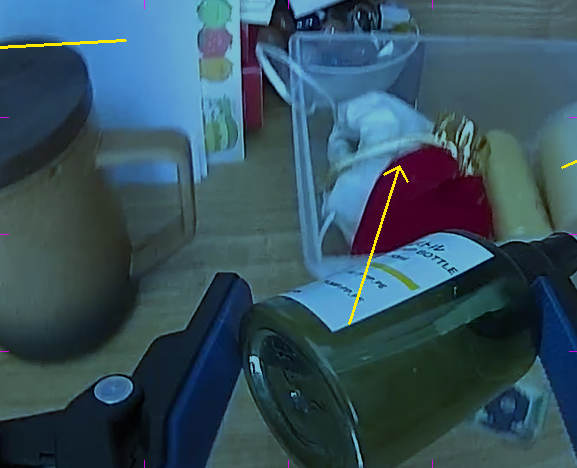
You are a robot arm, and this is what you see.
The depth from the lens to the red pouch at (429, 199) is 22.1 cm.
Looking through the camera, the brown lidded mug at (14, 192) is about 15.9 cm away.
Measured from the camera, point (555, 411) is 20.9 cm away.
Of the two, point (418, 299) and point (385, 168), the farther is point (385, 168).
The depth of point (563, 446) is 19.7 cm.
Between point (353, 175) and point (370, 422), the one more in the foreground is point (370, 422).
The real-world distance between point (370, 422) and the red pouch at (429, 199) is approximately 14.7 cm.
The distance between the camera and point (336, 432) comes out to 9.2 cm.
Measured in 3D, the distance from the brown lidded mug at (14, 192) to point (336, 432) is 12.5 cm.
